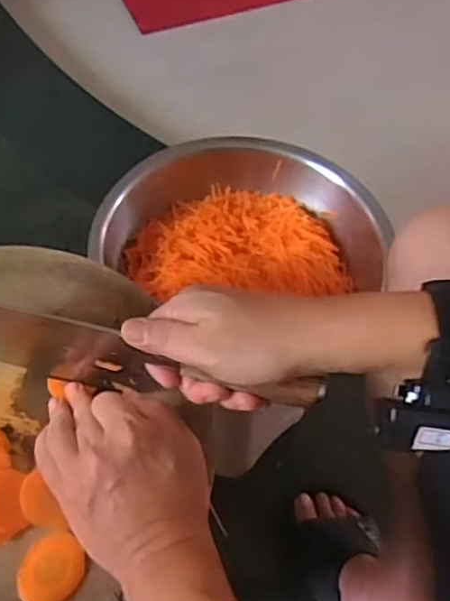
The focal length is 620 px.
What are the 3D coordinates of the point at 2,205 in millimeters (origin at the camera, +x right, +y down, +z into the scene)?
(-402, -171, 1055)

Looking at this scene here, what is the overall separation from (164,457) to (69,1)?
149.4cm

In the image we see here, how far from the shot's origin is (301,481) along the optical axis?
0.865 metres

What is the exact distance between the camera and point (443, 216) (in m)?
0.584

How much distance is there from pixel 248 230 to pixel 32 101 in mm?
622

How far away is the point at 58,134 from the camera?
118.6 cm

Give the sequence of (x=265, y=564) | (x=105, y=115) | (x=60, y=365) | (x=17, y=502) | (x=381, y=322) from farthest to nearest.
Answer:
(x=105, y=115) → (x=265, y=564) → (x=60, y=365) → (x=17, y=502) → (x=381, y=322)

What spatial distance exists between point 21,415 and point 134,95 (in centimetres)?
138.7

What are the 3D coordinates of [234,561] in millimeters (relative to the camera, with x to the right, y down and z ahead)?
(8, 344, 824)

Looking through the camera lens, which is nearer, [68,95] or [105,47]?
[68,95]

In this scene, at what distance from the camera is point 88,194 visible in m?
1.124

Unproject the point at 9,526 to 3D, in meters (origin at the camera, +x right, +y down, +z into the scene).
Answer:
(-0.151, 0.158, 0.411)

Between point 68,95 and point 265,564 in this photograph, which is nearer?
point 265,564

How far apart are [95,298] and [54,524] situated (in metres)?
0.190

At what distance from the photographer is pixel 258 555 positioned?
83.2cm

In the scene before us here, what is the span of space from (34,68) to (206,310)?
1075mm

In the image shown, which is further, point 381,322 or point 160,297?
point 160,297

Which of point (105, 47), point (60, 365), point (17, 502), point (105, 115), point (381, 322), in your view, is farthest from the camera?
point (105, 47)

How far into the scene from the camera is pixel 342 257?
812 mm

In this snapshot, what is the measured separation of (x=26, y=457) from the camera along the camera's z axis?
1.475 feet

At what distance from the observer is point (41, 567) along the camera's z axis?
403 mm

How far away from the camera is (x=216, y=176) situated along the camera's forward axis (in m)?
0.851

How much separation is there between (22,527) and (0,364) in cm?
13.3
